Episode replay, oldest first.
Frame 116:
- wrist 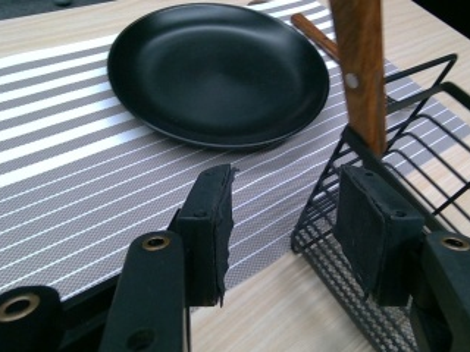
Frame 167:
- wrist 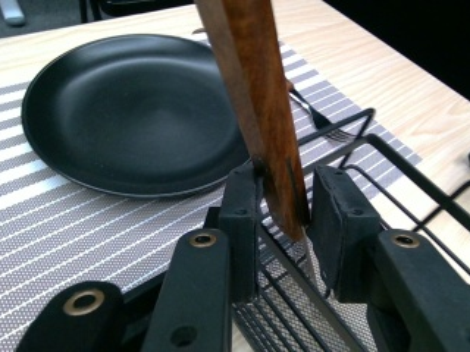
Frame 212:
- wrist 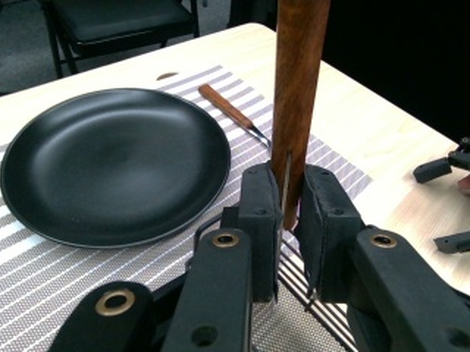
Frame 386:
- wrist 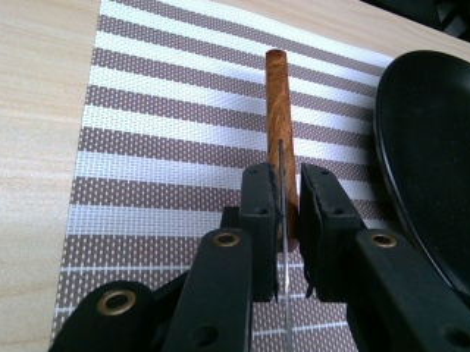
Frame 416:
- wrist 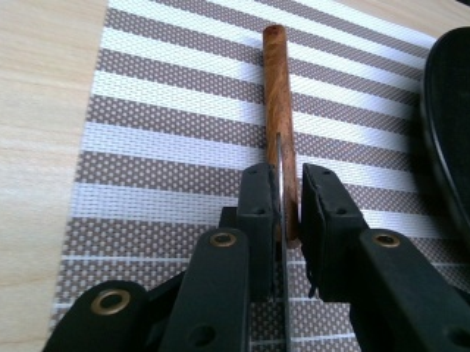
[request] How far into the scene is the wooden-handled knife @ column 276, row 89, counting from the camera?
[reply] 12.4 cm
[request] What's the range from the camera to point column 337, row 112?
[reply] 15.5 cm
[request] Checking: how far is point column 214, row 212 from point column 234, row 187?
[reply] 1.3 cm
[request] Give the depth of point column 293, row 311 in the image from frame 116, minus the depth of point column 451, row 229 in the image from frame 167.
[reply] -7.2 cm
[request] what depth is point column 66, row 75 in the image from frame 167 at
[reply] 31.0 cm
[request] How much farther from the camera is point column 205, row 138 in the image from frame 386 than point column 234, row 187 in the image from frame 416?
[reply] 3.3 cm
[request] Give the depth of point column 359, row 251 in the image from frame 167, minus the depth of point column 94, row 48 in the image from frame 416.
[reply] -5.1 cm
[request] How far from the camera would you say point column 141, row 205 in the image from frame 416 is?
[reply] 10.7 cm
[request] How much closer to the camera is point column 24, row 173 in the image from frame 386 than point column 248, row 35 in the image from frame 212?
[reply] 44.7 cm
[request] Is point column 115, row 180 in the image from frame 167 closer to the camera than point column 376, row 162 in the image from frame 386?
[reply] no
